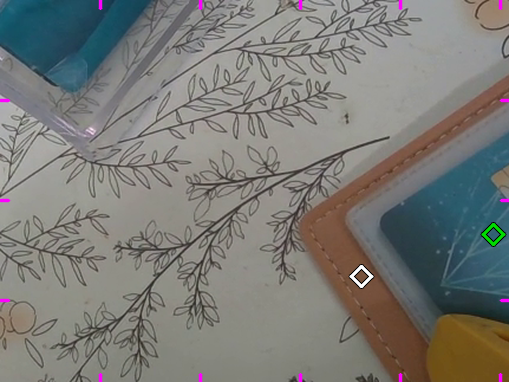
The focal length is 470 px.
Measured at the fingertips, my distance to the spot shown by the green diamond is 0.064 m.
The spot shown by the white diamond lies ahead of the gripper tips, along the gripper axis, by 0.018 m.
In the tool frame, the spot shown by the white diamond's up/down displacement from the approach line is 0.003 m up.
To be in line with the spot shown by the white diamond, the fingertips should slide 0.036 m to the right.
